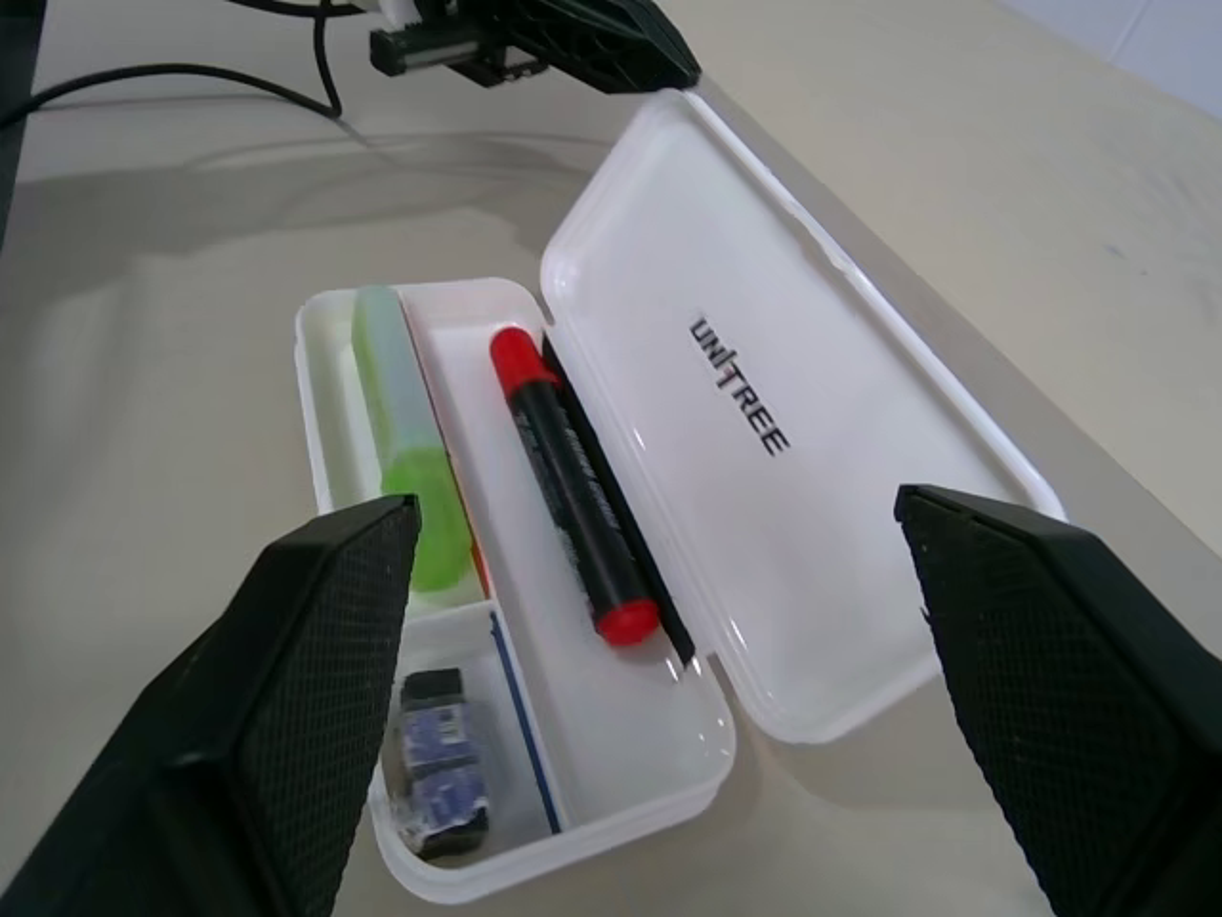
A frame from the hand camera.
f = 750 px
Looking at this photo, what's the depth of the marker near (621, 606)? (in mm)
Approx. 214 millimetres.

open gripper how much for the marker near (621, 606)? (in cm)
Approx. 1.7 centimetres.

